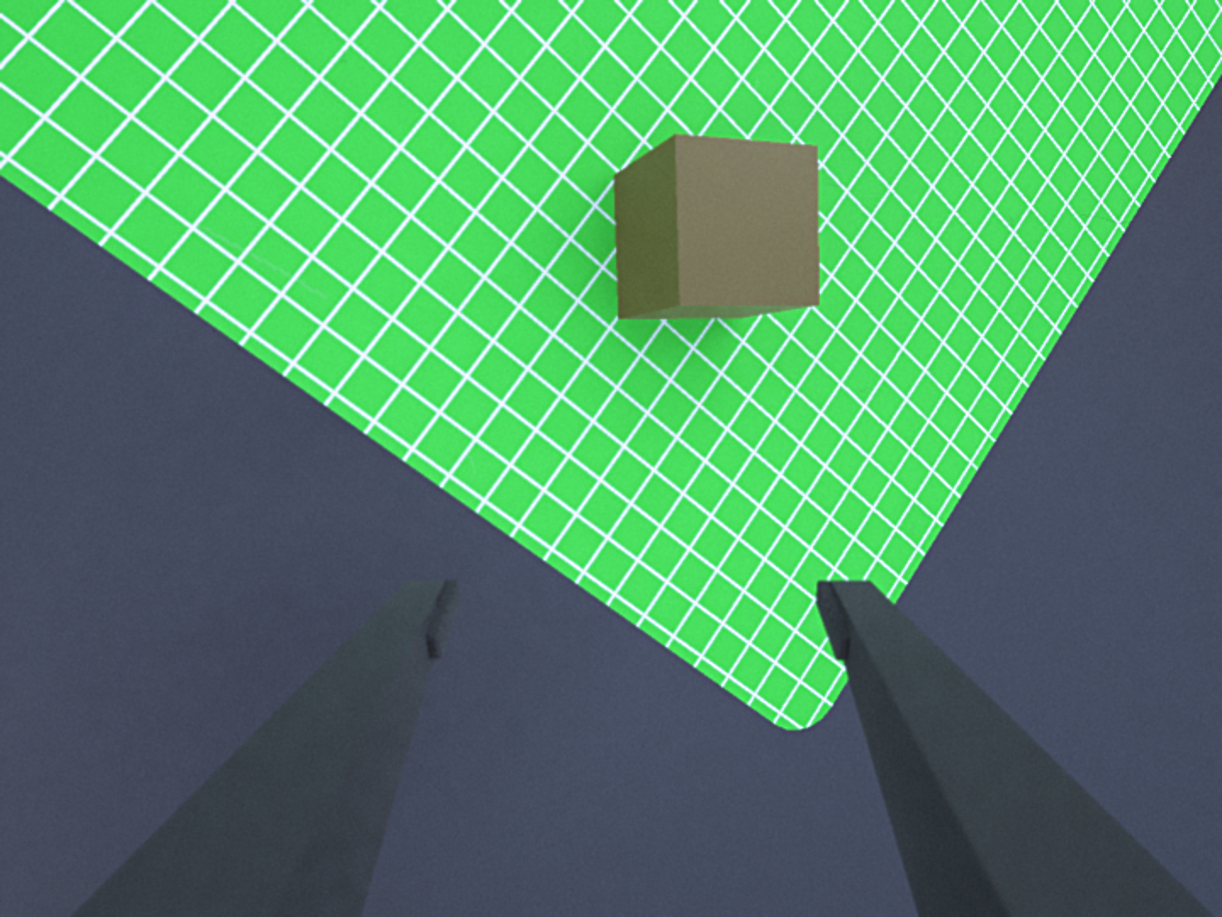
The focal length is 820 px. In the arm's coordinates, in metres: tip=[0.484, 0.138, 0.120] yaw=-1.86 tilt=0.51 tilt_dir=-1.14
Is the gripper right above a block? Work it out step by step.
Block: at (717, 230)
Going straight down, the gripper lands at: (544, 537)
Gap right in the picture ≈ 0.027 m
Gap up in the picture ≈ 0.066 m
Picture right, in the arm's axes = (cos(yaw), sin(yaw)) = (cos(-1.86), sin(-1.86)) = (-0.285, -0.958)
Picture up, in the arm's axes = (-sin(yaw), cos(yaw)) = (0.958, -0.285)
Move = gap right × picture right + gap up × picture up = 0.027 × (-0.285, -0.958) + 0.066 × (0.958, -0.285) = (0.056, -0.045) m
New position = tip + move = (0.484, 0.138) + (0.056, -0.045) = (0.540, 0.093) m
Length of the move = √(0.056² + (-0.045)²) = 0.072 m
Lined up (within 0.02 m)? 0.072 ≥ 0.02, so no
